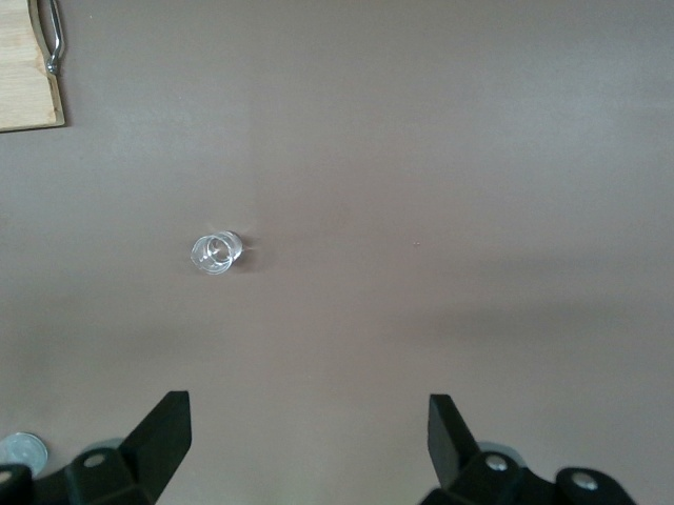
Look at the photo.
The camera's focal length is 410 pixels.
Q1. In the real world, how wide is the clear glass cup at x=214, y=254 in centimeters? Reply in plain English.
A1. 6.8 cm

